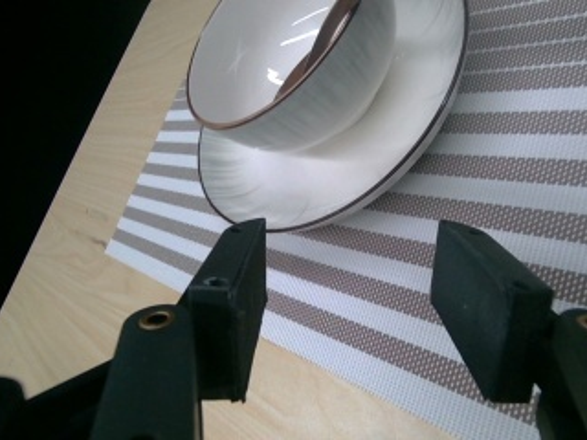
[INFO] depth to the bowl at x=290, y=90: 6.3 in
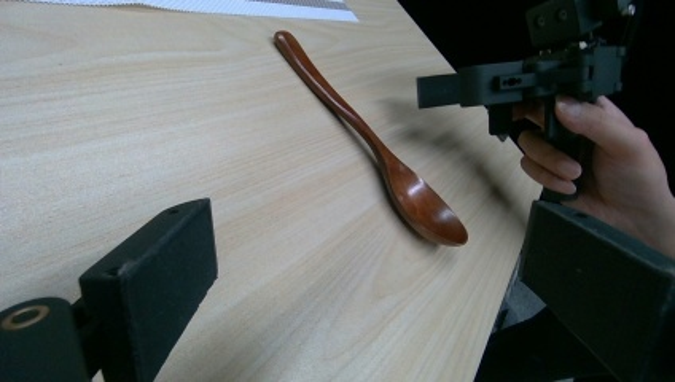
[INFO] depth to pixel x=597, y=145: 9.7 in
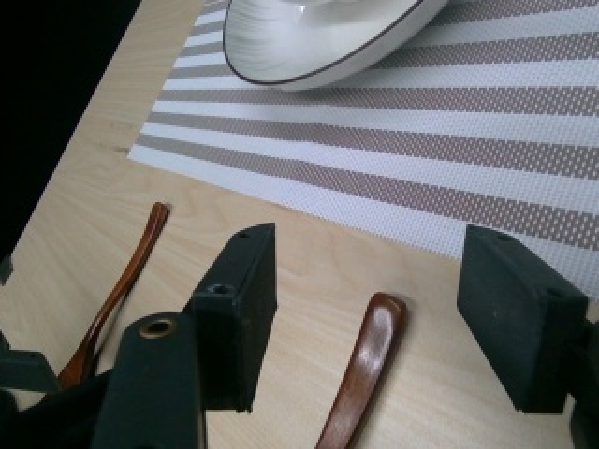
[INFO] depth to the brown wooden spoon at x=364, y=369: 5.8 in
